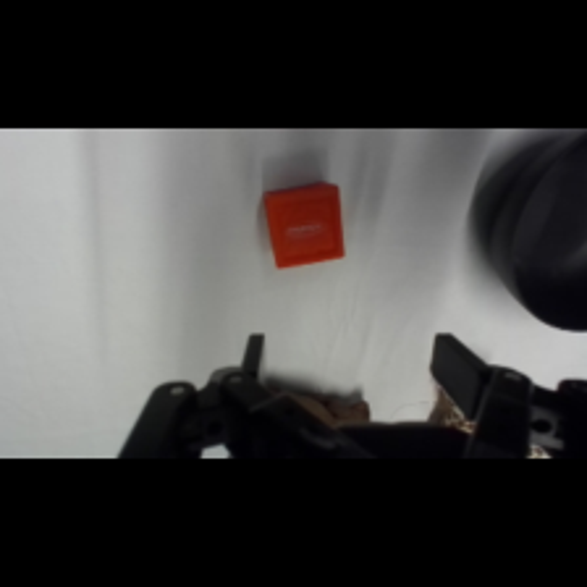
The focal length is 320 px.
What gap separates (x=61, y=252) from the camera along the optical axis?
0.913 ft

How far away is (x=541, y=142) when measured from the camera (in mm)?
277

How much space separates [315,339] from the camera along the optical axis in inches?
12.98

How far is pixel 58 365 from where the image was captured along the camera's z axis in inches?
12.50

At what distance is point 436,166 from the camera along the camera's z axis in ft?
0.911

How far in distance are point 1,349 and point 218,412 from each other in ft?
1.086

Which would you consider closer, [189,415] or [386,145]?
[189,415]

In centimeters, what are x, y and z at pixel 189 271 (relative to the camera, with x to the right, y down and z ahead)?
(-9.7, -2.4, 29.3)

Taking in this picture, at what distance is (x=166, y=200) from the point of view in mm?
270

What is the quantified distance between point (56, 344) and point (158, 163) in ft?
0.668

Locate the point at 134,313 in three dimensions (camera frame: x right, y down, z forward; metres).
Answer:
(-0.153, 0.015, 0.304)

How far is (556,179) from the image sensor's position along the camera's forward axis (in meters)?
0.286

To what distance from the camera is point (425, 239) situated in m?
0.301

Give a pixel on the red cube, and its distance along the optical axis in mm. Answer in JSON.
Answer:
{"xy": [302, 224], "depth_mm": 235}

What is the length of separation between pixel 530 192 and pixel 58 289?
405mm

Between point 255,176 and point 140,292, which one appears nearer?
point 255,176

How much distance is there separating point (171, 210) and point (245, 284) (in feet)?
0.296

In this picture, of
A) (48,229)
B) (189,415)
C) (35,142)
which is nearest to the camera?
(189,415)
